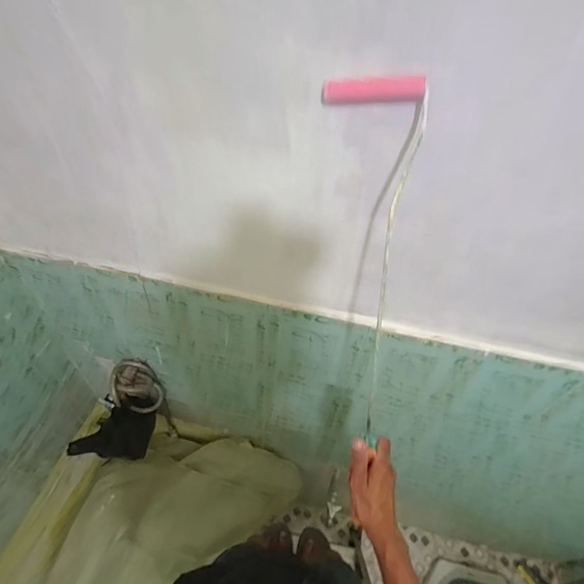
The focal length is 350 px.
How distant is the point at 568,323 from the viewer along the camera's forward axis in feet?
1.868

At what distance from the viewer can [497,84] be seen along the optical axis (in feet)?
1.345

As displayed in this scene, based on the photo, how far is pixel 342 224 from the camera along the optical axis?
0.541 metres

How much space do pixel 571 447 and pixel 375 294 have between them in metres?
0.645

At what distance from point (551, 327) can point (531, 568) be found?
152.3cm

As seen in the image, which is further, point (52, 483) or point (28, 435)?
point (52, 483)

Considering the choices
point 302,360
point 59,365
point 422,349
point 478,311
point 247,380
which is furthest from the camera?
point 59,365

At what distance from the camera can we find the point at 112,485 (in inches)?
48.20

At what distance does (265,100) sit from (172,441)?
1226 mm

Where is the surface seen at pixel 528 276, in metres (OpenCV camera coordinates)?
(0.364, -0.023, 0.540)

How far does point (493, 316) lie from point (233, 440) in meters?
0.935

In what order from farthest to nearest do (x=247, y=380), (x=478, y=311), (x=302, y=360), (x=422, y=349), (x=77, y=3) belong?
(x=247, y=380), (x=302, y=360), (x=422, y=349), (x=478, y=311), (x=77, y=3)

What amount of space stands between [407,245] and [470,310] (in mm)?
180

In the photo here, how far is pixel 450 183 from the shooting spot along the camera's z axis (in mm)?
479

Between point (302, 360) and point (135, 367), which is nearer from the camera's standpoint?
point (302, 360)

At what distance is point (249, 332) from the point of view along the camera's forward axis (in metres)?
0.767

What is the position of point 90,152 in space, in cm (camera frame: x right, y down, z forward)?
(-31.8, -22.1, 55.4)

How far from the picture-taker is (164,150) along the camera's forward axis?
0.511 meters

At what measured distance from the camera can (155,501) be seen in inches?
46.29

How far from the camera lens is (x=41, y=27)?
17.48 inches

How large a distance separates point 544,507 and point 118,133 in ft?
4.745

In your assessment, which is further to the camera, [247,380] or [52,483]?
[52,483]

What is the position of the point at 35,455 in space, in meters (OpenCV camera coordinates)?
(-0.747, 0.477, 1.016)
